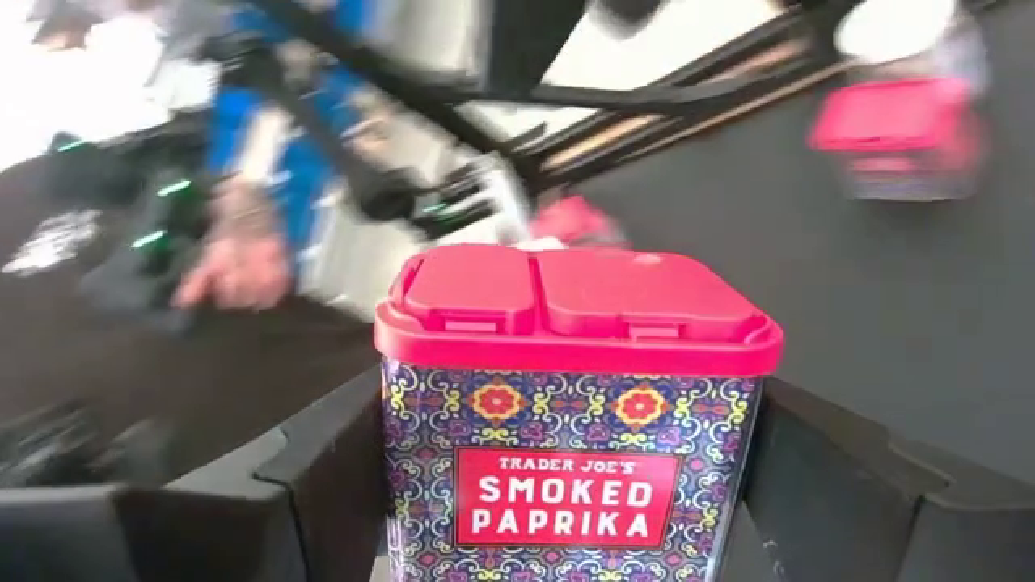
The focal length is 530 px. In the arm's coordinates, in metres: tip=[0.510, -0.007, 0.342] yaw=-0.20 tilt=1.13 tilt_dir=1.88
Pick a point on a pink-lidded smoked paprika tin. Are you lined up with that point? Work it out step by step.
Pink-lidded smoked paprika tin: at (574, 406)
Spot straight below the gripper: (572, 382)
Gap right in the image ≈ 0.016 m
Gap up in the image ≈ -0.014 m
Image right, in the arm's axes = (cos(yaw), sin(yaw)) = (cos(-0.20), sin(-0.20)) = (0.980, -0.199)
Image up, in the arm's axes = (-sin(yaw), cos(yaw)) = (0.199, 0.980)
Move = gap right * image right + gap up * image up = 0.016 * (0.980, -0.199) + (-0.014) * (0.199, 0.980) = (0.013, -0.017) m
Target = tip + move = (0.510, -0.007) + (0.013, -0.017) = (0.523, -0.024) m
Distance to move = sqrt(0.013^2 + (-0.017)^2) = 0.021 m
Lined up (within 0.02 m)? 0.021 >= 0.02, so no
